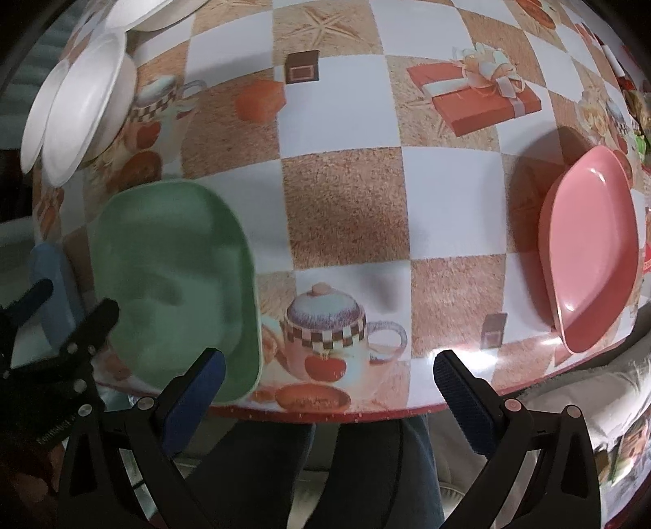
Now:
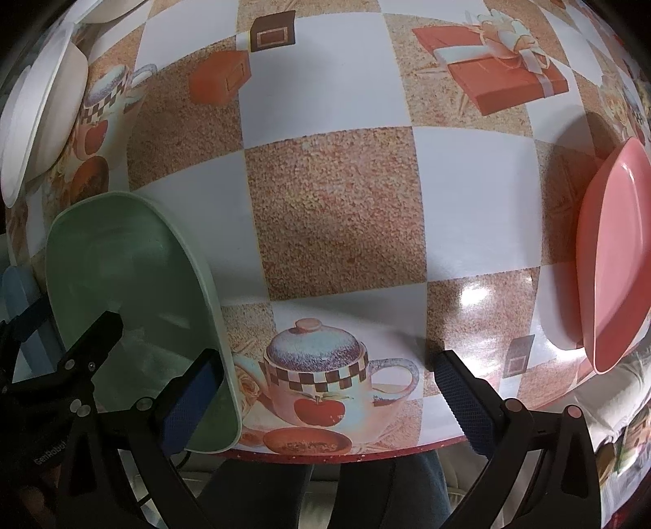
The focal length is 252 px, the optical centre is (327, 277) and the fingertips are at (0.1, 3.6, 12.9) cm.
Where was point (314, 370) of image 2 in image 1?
[323, 329]
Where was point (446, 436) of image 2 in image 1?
[432, 401]
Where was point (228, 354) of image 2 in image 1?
[258, 310]
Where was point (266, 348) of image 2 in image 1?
[287, 308]
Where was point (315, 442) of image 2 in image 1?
[319, 398]
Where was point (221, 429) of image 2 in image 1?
[244, 377]
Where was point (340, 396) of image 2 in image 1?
[343, 354]
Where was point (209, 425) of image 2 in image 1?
[234, 376]
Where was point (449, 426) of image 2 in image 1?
[435, 391]
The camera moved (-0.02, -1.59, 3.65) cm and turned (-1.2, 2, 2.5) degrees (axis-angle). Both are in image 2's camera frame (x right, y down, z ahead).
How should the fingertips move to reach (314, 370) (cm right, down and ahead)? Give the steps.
Same point in image 1: (323, 329)
Lens distortion: too large to triangulate
Depth by eye ≈ 11.2 cm
Right of the camera ≈ -0.6 cm
Down from the camera ≈ 4.3 cm
Offset = (right, down, depth) − fingertips = (-0.6, 4.3, 11.2) − (0.1, 3.6, 12.9) = (-0.7, 0.7, -1.7) cm
Between the fingers? yes
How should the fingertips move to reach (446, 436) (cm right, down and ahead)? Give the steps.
Same point in image 1: (432, 401)
Lens distortion: too large to triangulate
Depth by eye ≈ 12.2 cm
Right of the camera ≈ 7.5 cm
Down from the camera ≈ 10.0 cm
Offset = (right, down, depth) − fingertips = (7.5, 10.0, 12.2) − (0.1, 3.6, 12.9) = (7.4, 6.4, -0.7) cm
Between the fingers? no
